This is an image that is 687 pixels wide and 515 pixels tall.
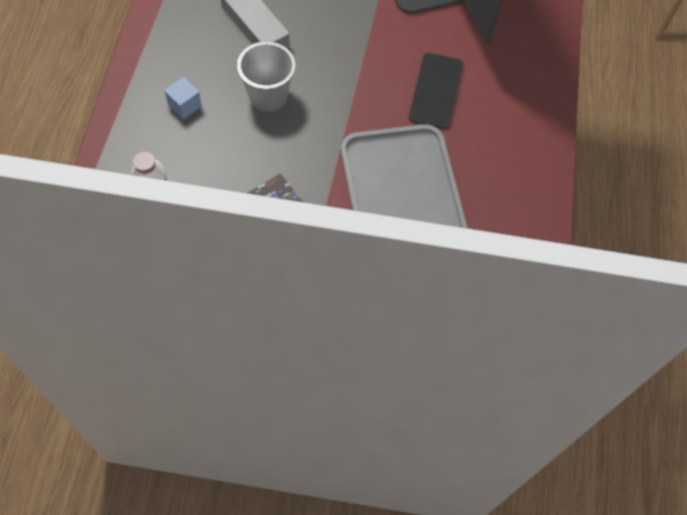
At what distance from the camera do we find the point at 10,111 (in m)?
2.243

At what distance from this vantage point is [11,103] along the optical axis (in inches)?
88.78

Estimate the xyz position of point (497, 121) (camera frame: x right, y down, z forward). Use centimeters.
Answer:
(25.7, -22.7, 142.5)

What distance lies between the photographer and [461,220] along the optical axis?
132.4 cm

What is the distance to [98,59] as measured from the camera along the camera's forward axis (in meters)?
2.329

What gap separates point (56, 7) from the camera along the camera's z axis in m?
2.401

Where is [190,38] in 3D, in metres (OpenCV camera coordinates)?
(-0.263, -0.377, 1.471)

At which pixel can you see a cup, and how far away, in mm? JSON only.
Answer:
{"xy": [267, 71], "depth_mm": 1419}

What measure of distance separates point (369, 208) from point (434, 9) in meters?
0.427

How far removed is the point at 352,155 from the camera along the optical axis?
1379mm

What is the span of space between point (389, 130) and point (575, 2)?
455 millimetres

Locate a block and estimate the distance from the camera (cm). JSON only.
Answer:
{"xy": [252, 16], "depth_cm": 145.2}

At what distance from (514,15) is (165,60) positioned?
0.620 metres

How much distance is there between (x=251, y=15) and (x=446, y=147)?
40.4 cm

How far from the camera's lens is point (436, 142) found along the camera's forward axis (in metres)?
1.398

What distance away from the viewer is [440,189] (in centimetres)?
135.9

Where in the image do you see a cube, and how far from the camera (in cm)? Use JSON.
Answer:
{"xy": [182, 97], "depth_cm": 136.9}

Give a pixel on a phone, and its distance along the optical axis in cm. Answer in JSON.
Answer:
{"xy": [436, 91], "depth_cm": 143.6}
